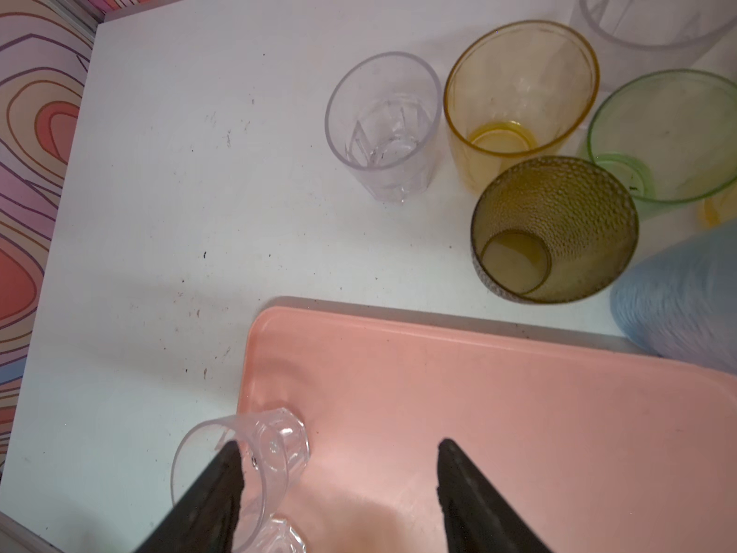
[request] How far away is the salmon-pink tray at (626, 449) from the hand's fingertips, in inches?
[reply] About 9.7 in straight-line.
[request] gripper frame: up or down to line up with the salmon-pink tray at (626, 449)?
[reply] It's down in the gripper's frame.
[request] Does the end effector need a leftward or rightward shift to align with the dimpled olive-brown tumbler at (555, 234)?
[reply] Right!
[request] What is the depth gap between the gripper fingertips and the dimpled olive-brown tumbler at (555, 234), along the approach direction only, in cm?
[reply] 15.7 cm more.
